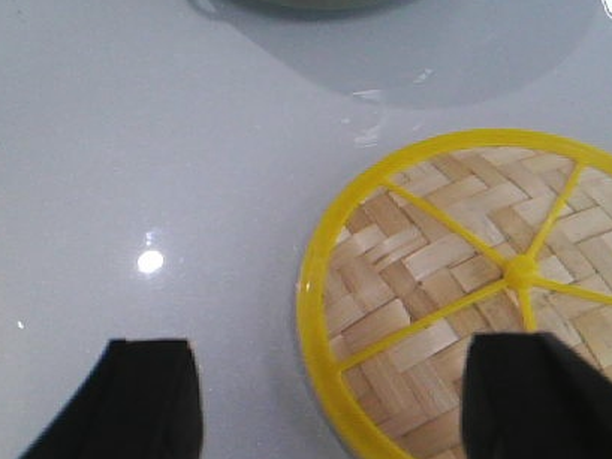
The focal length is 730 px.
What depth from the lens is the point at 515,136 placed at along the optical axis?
1.427 ft

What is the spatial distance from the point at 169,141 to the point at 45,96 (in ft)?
0.325

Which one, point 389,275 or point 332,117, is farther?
point 332,117

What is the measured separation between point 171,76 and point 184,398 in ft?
1.418

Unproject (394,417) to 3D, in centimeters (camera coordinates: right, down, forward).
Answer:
(4.1, 8.8, 35.0)

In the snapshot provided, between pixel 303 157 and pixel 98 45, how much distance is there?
18.1 centimetres

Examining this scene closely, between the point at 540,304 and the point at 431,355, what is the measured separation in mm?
59

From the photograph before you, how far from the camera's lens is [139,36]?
525 mm

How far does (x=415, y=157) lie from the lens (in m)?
0.430

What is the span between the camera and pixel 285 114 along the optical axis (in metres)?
0.480

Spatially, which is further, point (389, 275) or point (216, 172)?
point (216, 172)

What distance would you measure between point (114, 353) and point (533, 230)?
315mm

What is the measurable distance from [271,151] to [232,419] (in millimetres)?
169

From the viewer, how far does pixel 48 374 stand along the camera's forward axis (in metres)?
0.398

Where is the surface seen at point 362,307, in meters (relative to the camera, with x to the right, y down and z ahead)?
(0.029, 0.039, 0.376)

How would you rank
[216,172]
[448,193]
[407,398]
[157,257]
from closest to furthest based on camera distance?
1. [407,398]
2. [448,193]
3. [157,257]
4. [216,172]

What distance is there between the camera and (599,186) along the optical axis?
1.332 feet

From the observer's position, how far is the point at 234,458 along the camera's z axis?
0.369 m

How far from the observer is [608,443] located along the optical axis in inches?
3.12

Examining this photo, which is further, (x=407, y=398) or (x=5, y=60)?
(x=5, y=60)

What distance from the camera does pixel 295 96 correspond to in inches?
19.18

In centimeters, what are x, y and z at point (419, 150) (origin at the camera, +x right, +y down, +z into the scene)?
(6.7, -4.7, 43.3)

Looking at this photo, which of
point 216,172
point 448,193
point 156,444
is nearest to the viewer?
point 156,444
